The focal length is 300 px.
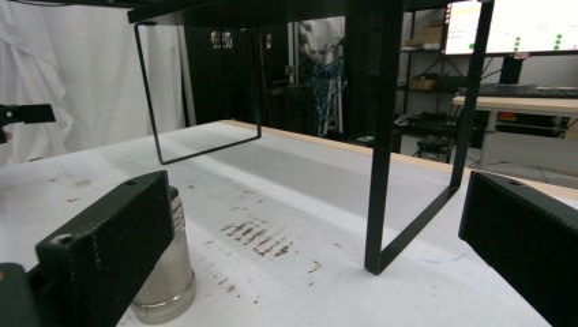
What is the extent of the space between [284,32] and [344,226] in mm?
2573

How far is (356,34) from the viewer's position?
7.788 ft

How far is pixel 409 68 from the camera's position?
3198mm

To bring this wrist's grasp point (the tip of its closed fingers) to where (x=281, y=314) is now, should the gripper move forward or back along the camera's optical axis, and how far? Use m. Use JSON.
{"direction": "forward", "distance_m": 0.076}

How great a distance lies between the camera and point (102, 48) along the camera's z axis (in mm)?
1632

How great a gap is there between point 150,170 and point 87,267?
0.419 metres

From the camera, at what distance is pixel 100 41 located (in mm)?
1617

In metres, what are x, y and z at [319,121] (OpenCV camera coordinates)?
(0.260, -0.344, 2.492)

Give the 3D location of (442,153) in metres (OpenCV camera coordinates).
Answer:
(0.800, -0.050, 1.537)

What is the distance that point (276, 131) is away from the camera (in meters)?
0.636

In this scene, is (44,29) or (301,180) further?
(44,29)

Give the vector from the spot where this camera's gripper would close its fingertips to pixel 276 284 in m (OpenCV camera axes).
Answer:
(-0.018, 0.081, 0.101)

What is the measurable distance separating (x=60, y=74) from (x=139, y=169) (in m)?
1.504

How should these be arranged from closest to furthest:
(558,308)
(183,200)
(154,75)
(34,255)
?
1. (558,308)
2. (34,255)
3. (183,200)
4. (154,75)

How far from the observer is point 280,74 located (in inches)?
101.53

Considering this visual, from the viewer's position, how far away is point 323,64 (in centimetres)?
259.7

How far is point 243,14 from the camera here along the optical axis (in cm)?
36.1

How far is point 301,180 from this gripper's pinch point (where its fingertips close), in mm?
277

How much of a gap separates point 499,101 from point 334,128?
1680 millimetres

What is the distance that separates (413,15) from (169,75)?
2.548 metres

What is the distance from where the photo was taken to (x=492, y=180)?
8.0 cm

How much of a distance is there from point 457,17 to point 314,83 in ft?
3.950

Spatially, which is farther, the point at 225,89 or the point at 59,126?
the point at 225,89

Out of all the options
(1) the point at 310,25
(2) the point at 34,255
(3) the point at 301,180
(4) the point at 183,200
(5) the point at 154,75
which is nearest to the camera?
(2) the point at 34,255

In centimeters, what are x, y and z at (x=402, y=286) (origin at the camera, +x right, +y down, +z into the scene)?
(8.0, 8.7, 20.6)

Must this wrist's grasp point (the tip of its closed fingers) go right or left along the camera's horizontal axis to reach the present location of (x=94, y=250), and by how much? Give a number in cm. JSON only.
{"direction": "left", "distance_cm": 4.7}

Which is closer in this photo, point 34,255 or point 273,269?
point 273,269
